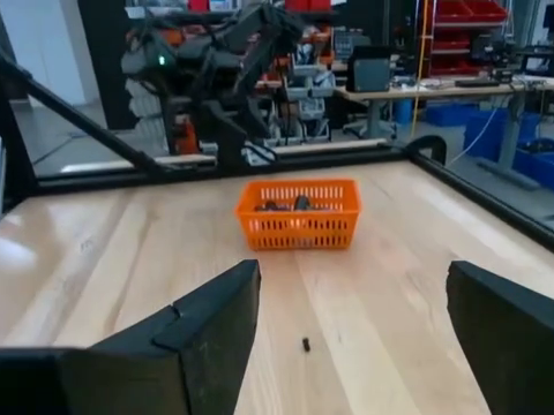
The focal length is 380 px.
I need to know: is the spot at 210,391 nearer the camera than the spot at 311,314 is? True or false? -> true
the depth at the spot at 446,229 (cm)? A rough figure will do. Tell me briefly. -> Approximately 49 cm.
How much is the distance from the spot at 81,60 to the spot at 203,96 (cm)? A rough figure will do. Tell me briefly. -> Just about 451 cm.
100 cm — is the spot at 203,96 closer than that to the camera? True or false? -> true
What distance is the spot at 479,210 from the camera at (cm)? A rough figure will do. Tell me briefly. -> The spot at 479,210 sits about 53 cm away.
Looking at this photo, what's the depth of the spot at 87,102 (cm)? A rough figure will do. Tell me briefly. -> I'd say 448 cm.
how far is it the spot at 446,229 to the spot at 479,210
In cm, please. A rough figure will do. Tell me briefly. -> Just about 9 cm.
